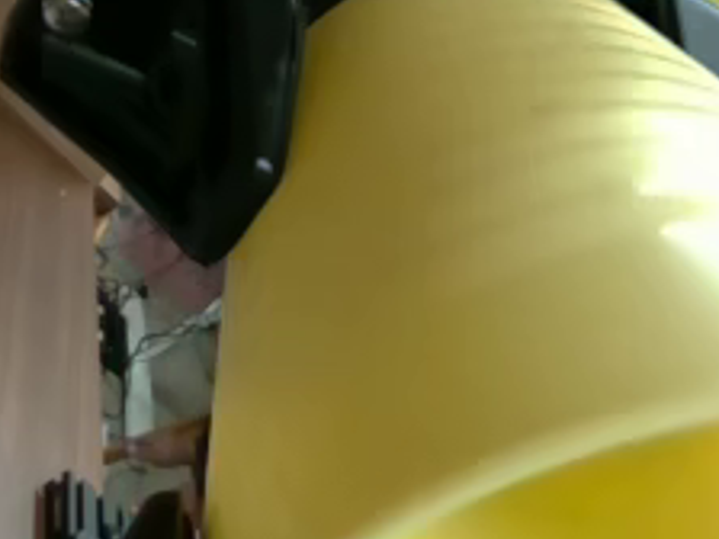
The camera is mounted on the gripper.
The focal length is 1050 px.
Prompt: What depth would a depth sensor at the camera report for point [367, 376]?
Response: ~0.069 m.

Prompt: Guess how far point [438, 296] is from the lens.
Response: ~0.070 m.

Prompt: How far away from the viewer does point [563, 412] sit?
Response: ~0.059 m.

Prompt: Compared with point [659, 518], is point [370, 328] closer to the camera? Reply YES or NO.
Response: YES.

